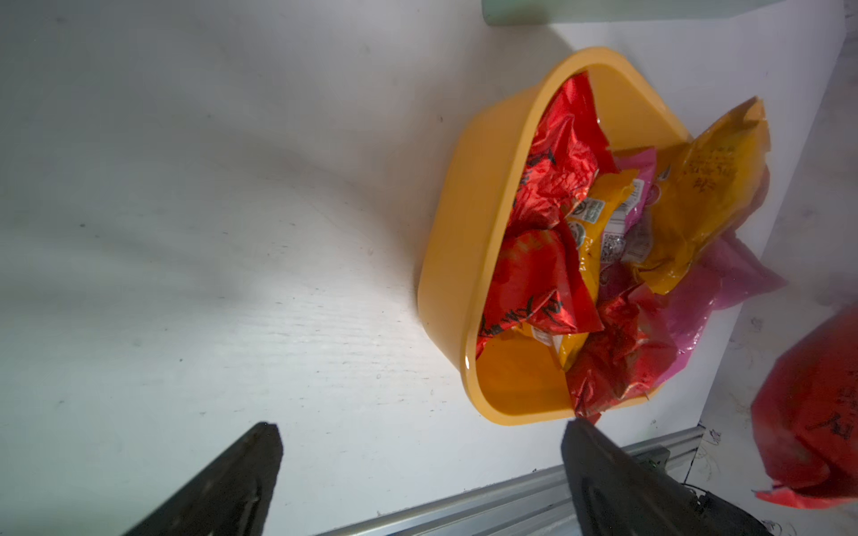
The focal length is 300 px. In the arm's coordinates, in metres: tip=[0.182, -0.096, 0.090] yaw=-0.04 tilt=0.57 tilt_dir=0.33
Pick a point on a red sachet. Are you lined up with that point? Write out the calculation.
Red sachet: pixel (627, 354)
Spot straight below the gripper: (348, 329)
Error right in the picture ≈ 0.124 m
Error up in the picture ≈ -0.011 m
Picture right, in the arm's axes = (cos(yaw), sin(yaw)) = (cos(-0.04), sin(-0.04)) = (0.999, -0.040)
Picture up, in the arm's axes = (-sin(yaw), cos(yaw)) = (0.040, 0.999)
Move = error right * picture right + error up * picture up = 0.124 * (0.999, -0.040) + (-0.011) * (0.040, 0.999) = (0.123, -0.016) m
New position = tip + move = (0.182, -0.096) + (0.123, -0.016) = (0.305, -0.112) m
Distance to move = sqrt(0.123^2 + (-0.016)^2) = 0.124 m
Lined up (within 0.02 m)? 0.124 >= 0.02, so no
